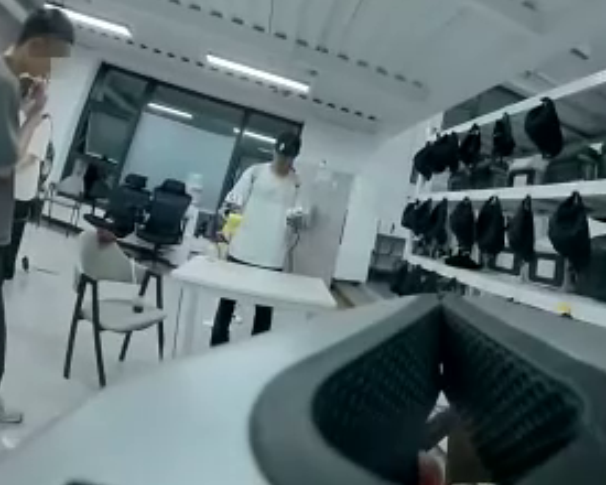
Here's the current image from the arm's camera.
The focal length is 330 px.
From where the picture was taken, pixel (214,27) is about 3.2 m away.
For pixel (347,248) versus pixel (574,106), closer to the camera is pixel (574,106).
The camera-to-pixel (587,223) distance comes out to 0.8 m.
